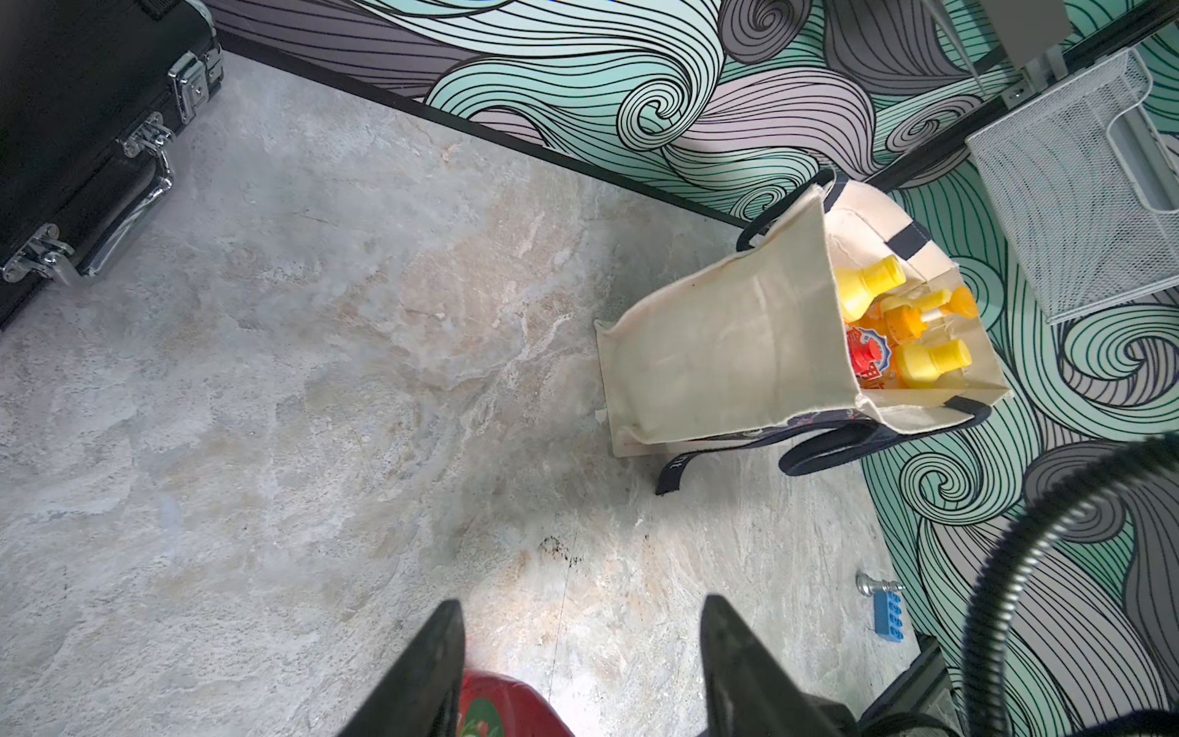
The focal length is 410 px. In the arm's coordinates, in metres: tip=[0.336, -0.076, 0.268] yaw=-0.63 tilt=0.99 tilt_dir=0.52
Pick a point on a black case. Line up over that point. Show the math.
Black case: pixel (108, 67)
Going straight down, the gripper lands at: (392, 579)
Gap right in the picture ≈ -0.214 m
Gap up in the picture ≈ 0.268 m
Picture right, in the arm's axes = (cos(yaw), sin(yaw)) = (cos(-0.63), sin(-0.63)) = (0.808, -0.589)
Picture up, in the arm's axes = (-sin(yaw), cos(yaw)) = (0.589, 0.808)
Move = gap right * picture right + gap up * picture up = -0.214 * (0.808, -0.589) + 0.268 * (0.589, 0.808) = (-0.015, 0.343) m
Goal = tip + move = (0.336, -0.076) + (-0.015, 0.343) = (0.321, 0.267) m
Length of the move = sqrt((-0.015)^2 + 0.343^2) = 0.343 m
Lined up before moving (within 0.02 m)? 0.343 >= 0.02, so no
